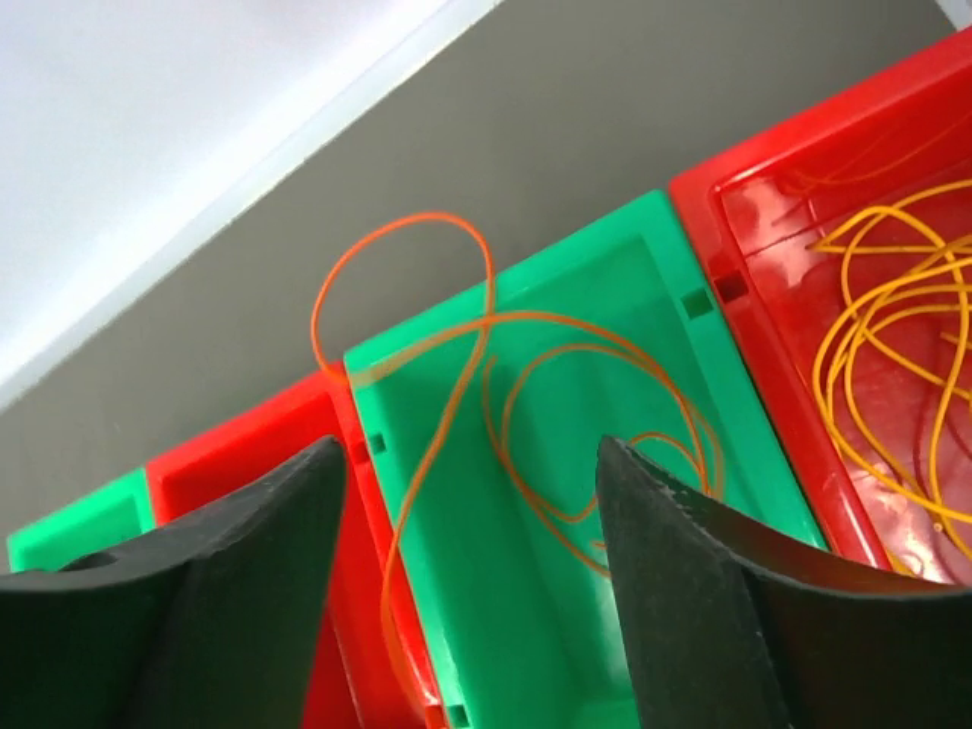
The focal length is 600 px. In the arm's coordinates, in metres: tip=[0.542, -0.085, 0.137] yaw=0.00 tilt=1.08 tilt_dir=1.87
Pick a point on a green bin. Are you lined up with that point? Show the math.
Green bin: pixel (533, 638)
Going straight down, the gripper lands at: (603, 449)
Error right in the image ≈ -0.022 m
Error up in the image ≈ -0.072 m
Image right, in the arm's axes = (cos(yaw), sin(yaw)) = (cos(0.00), sin(0.00)) = (1.000, 0.000)
Image up, in the arm's axes = (-sin(yaw), cos(yaw)) = (0.000, 1.000)
Move = error right · image right + error up · image up = -0.022 · (1.000, 0.000) + (-0.072) · (0.000, 1.000) = (-0.022, -0.072) m
Target = tip + move = (0.542, -0.085) + (-0.022, -0.072) = (0.520, -0.157) m
Distance to move = √((-0.022)² + (-0.072)²) = 0.075 m
Lined up (within 0.02 m)? 0.075 ≥ 0.02, so no
